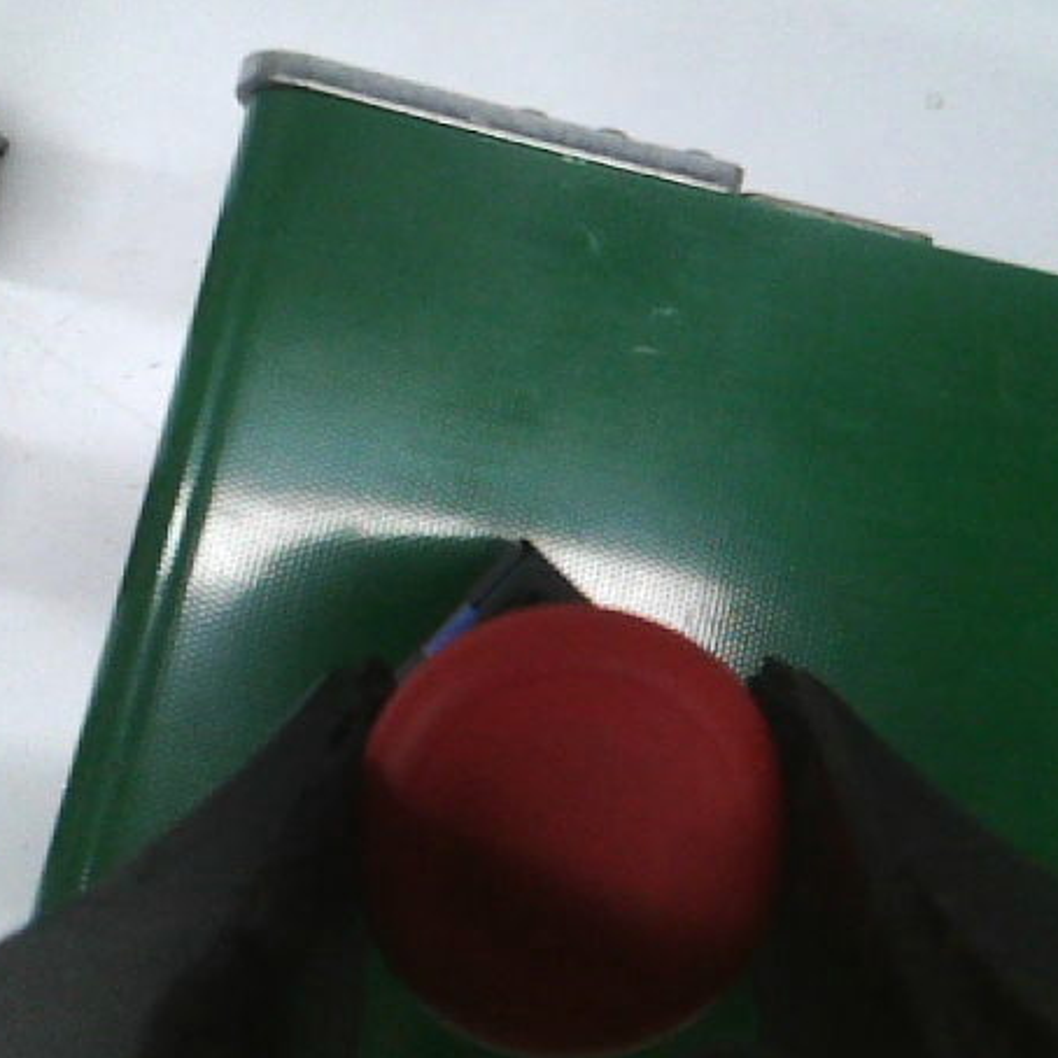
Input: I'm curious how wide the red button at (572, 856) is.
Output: Somewhere near 3.8 cm.
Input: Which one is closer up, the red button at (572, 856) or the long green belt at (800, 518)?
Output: The red button.
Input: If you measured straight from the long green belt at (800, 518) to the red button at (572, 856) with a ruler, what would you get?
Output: Estimated: 9.5 cm.
